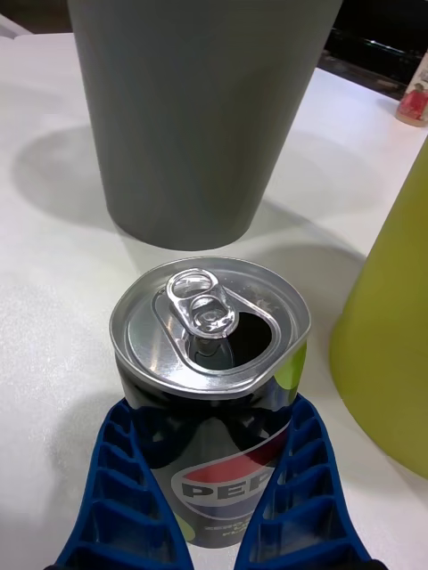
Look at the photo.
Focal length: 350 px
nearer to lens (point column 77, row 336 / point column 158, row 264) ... Point column 77, row 336
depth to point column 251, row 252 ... 34.0 cm
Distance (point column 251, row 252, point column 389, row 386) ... 17.9 cm
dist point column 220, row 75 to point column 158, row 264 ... 15.5 cm
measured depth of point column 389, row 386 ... 19.9 cm
